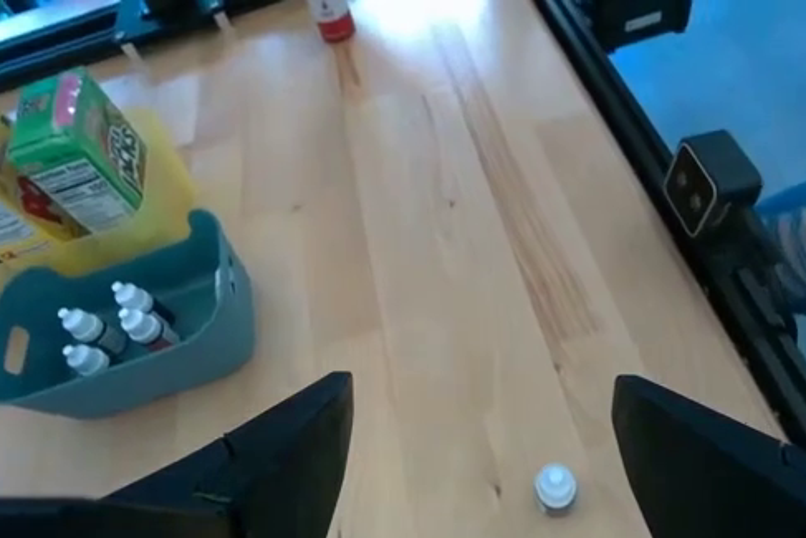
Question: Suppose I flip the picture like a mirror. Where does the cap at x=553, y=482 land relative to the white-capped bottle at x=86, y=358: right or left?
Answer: left

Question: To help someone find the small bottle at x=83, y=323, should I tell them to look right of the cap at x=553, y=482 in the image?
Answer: no

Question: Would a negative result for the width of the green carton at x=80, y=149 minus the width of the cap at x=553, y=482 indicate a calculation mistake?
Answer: yes

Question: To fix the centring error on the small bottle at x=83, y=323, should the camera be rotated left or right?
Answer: left

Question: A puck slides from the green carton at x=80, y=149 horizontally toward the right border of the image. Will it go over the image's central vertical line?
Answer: yes

